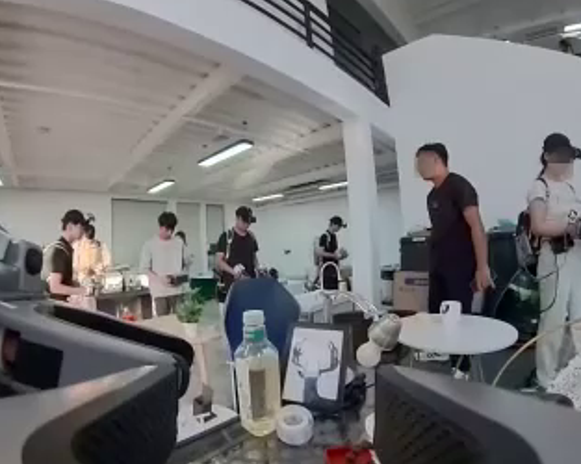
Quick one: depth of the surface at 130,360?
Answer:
It's about 10.5 centimeters away.
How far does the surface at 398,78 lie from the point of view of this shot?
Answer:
I'd estimate 347.4 centimeters.
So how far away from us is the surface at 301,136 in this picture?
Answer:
About 405.3 centimeters from the camera.
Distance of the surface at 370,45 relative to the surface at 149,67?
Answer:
Roughly 357.9 centimeters in a straight line.
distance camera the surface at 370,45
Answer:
406.0 centimeters.
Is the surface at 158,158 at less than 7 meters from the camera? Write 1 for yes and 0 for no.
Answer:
1
